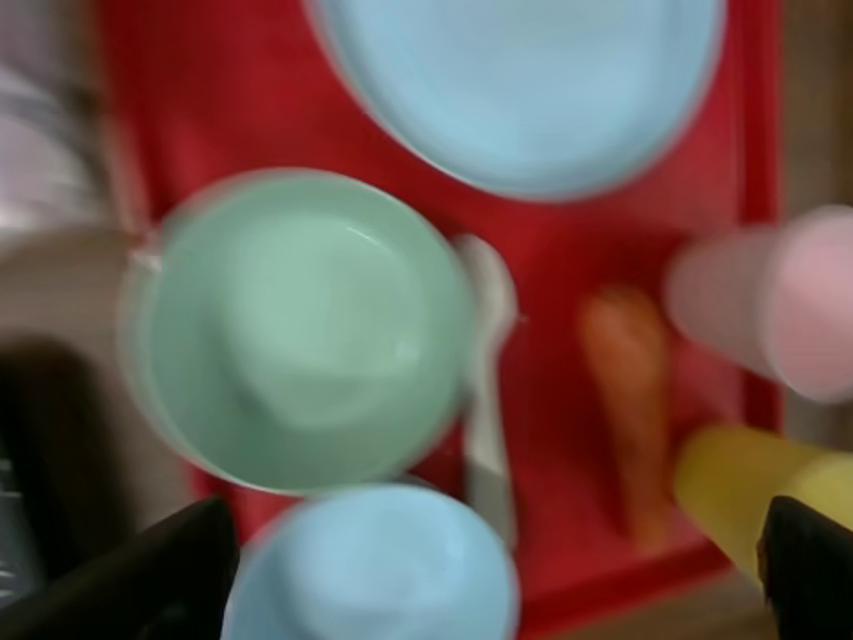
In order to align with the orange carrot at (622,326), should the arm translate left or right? Measured against the claw, the orange carrot at (622,326) lies right.
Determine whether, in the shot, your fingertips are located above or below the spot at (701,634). The fingertips appear above the spot at (701,634) in the shot.
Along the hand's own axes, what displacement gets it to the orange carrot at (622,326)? Measured from the fingertips in the gripper's own frame, the orange carrot at (622,326) lies 0.055 m right, 0.045 m down and 0.164 m forward.
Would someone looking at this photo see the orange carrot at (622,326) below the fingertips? No.
